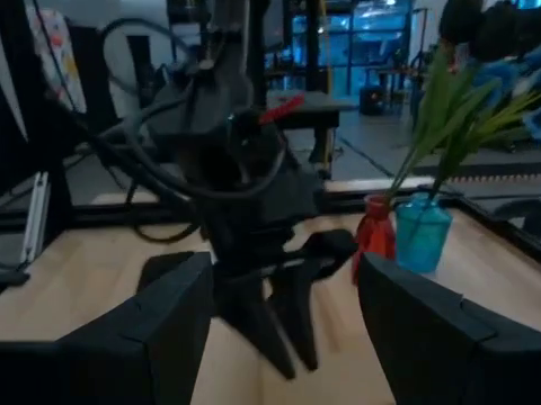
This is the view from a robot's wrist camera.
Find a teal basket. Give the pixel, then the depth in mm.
I don't see a teal basket.
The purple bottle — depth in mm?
I can't tell, because I don't see any purple bottle.
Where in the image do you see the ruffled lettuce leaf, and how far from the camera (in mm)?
This photo doesn't show any ruffled lettuce leaf.
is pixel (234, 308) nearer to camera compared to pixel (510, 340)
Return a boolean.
false
